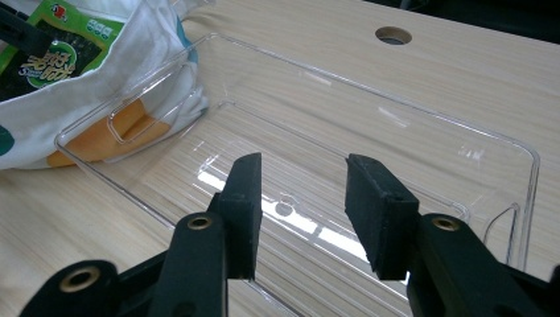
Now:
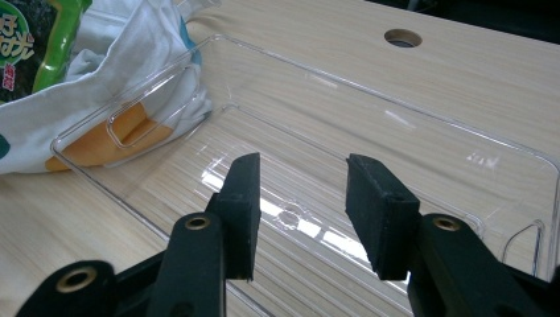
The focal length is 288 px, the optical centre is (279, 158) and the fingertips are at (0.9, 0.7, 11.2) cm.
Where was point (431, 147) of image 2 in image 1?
[421, 140]
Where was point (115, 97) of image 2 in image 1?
[116, 93]
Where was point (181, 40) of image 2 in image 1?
[178, 39]
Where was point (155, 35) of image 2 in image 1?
[154, 34]
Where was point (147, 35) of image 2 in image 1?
[146, 34]
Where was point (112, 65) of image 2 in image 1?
[114, 62]
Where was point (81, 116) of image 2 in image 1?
[83, 112]
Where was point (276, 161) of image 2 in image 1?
[271, 155]
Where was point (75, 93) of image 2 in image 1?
[79, 89]
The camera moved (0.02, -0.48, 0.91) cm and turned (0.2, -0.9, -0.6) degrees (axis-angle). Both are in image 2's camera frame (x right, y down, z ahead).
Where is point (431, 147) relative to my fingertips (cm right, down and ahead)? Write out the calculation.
Match in image 1: (421, 140)
Lens distortion: small
Without the rotation = (421, 140) rotated by (-0.2, 0.9, 0.6) degrees = (427, 142)
Disparity in y = 142 − 147 = -5 px, too small to triangulate
Depth by eye ≈ 26.8 cm
Right of the camera = (x − centre x) × depth ÷ focal length = (431 − 279) × 26.8 ÷ 288 = 14.1 cm
Down from the camera = (y − centre y) × depth ÷ focal length = (147 − 158) × 26.8 ÷ 288 = -1.0 cm
Offset = (right, down, depth) − fingertips = (14.1, -1.0, 26.8) − (0.9, 0.7, 11.2) = (13.2, -1.7, 15.6) cm
Is that point where the fingertips would close? no
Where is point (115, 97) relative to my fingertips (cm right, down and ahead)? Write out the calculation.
Match in image 1: (116, 93)
Lens distortion: small
Without the rotation = (116, 93) rotated by (-0.2, 0.9, 0.6) degrees = (123, 93)
Disparity in x = 123 − 115 = 8 px, too small to triangulate
Depth by eye ≈ 19.8 cm
Right of the camera = (x − centre x) × depth ÷ focal length = (115 − 279) × 19.8 ÷ 288 = -11.3 cm
Down from the camera = (y − centre y) × depth ÷ focal length = (97 − 158) × 19.8 ÷ 288 = -4.2 cm
Offset = (right, down, depth) − fingertips = (-11.3, -4.2, 19.8) − (0.9, 0.7, 11.2) = (-12.2, -4.9, 8.6) cm
Is that point where the fingertips would close? no
